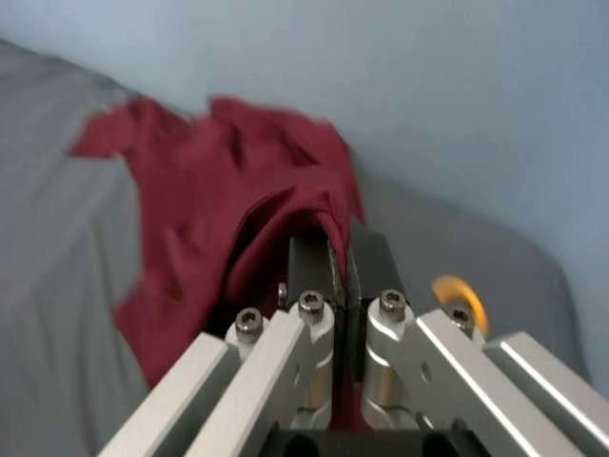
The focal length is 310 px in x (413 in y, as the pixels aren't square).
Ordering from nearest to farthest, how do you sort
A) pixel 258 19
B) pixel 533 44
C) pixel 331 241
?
pixel 331 241
pixel 533 44
pixel 258 19

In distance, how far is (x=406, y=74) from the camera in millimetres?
456

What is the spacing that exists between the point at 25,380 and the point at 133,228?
0.585 feet

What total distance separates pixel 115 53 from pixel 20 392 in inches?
24.27

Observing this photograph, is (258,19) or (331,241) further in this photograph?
(258,19)

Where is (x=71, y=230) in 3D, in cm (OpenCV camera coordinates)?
(-32.2, 0.0, 42.6)

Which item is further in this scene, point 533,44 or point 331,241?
point 533,44

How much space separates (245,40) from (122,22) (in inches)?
12.93

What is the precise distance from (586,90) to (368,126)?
279mm

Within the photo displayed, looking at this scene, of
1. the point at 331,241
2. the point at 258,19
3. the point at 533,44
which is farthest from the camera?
the point at 258,19

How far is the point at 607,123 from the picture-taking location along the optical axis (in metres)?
0.371

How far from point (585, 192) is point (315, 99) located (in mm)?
406

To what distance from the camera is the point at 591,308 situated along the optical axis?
1.240 feet

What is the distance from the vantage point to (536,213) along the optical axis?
466 mm

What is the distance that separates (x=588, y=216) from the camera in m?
0.402

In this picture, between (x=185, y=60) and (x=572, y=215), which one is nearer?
(x=572, y=215)

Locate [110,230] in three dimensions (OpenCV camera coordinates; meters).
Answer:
(-0.267, 0.000, 0.428)

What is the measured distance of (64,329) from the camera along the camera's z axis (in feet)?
1.161

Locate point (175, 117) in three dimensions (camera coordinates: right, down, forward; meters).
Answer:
(-0.271, -0.182, 0.659)

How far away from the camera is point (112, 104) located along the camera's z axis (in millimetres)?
690

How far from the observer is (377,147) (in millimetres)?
537

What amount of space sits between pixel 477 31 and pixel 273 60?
0.319 metres

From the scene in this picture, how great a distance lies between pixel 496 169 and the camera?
464mm
